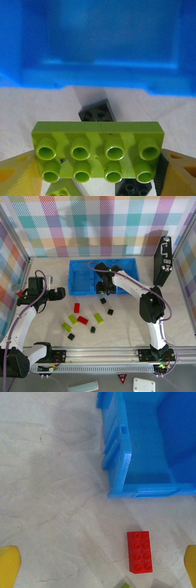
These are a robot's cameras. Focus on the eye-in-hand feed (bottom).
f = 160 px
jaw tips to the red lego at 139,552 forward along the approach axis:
12 centimeters.
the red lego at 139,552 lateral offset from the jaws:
6 centimeters right.
